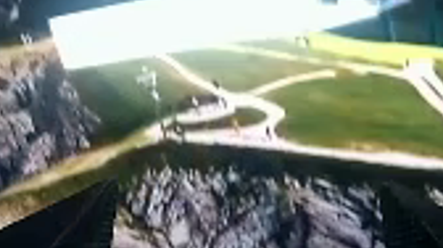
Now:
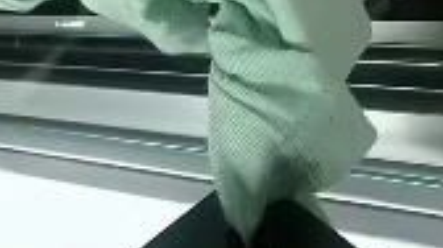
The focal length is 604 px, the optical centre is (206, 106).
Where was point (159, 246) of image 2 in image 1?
on the gripper
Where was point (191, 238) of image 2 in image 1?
on the gripper
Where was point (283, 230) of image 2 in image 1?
on the gripper
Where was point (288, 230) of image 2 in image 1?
on the gripper
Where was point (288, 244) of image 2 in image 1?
on the gripper
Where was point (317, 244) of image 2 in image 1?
on the gripper
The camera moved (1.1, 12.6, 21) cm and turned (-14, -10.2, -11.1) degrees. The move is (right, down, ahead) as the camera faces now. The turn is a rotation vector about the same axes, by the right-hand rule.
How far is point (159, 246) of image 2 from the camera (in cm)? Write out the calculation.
Match in image 1: it moves with the camera, so can't triangulate
Depth by eye ≈ 12.1 cm
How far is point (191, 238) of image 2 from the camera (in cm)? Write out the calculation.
Match in image 1: it moves with the camera, so can't triangulate
Depth by eye ≈ 12.5 cm
